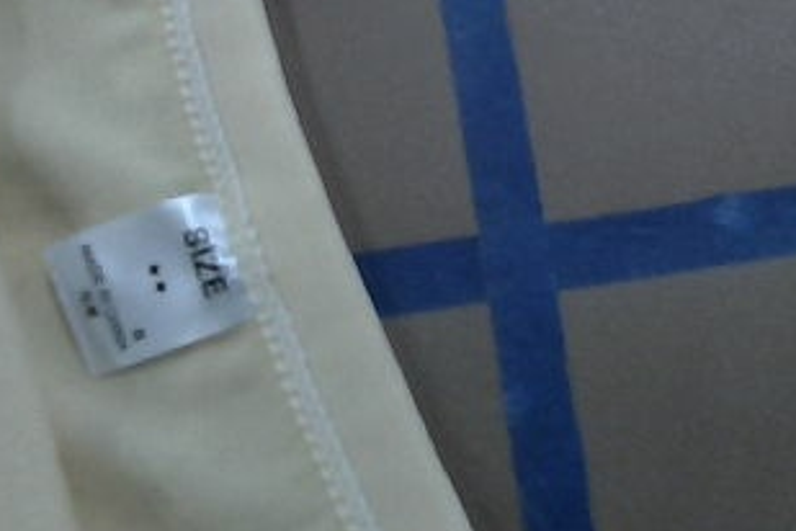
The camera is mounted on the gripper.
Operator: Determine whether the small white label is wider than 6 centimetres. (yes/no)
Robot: No.
